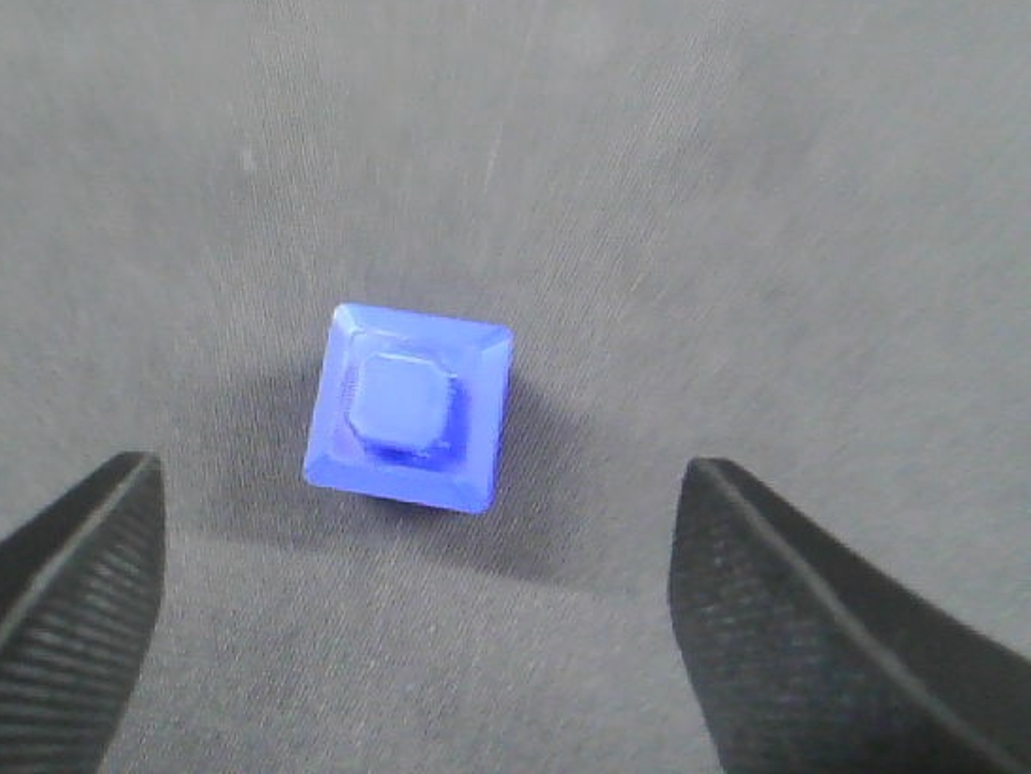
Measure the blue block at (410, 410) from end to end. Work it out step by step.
Actual span ≈ 4.5 cm
Edges: (396, 498), (426, 315)
Span in the image = √((426 - 396)² + (498 - 315)²) = 185 px
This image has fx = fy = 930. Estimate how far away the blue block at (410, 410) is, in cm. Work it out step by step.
Depth = focal length × actual span / span in the image = 930 × 4.5 / 185 = 22.6 cm
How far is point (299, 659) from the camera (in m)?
0.28
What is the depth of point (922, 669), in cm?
7.7
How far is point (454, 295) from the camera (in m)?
0.30
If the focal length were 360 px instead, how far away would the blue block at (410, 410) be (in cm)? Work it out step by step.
Depth = focal length × actual span / span in the image = 360 × 4.5 / 185 = 8.8 cm
